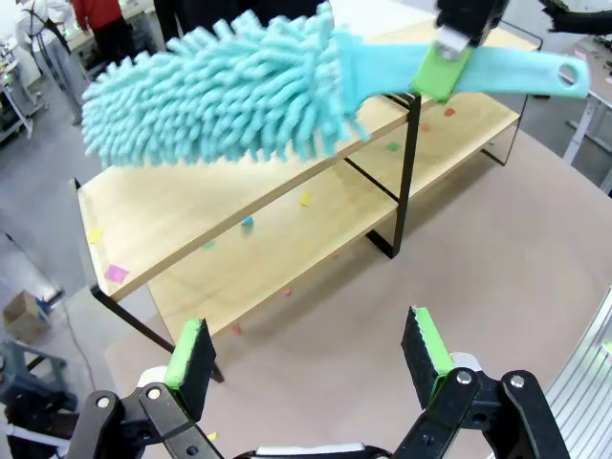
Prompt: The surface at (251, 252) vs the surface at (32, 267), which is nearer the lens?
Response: the surface at (251, 252)

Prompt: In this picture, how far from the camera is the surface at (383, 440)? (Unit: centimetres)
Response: 47.8 cm

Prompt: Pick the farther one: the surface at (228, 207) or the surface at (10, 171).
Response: the surface at (10, 171)

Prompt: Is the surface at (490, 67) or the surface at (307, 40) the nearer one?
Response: the surface at (490, 67)

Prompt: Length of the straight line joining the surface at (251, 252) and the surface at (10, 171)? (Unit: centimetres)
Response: 404.9 cm

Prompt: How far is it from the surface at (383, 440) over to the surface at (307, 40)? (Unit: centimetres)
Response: 54.6 cm

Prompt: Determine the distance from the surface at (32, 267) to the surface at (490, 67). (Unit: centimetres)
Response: 281.7 cm

